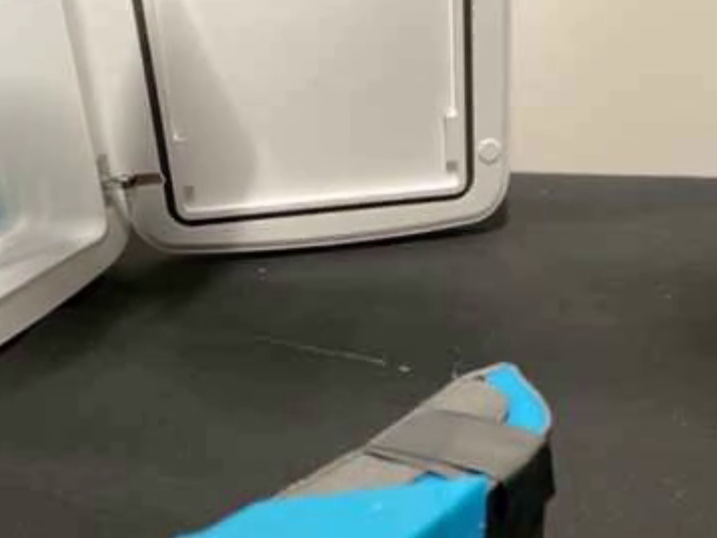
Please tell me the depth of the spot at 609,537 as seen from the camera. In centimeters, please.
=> around 33.2 cm
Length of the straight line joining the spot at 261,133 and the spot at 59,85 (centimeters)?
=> around 12.9 cm
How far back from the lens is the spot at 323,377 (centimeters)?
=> around 46.0 cm
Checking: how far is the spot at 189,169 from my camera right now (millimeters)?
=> around 605 mm
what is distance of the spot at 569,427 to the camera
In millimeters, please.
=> around 402 mm
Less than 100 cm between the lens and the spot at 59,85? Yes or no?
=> yes
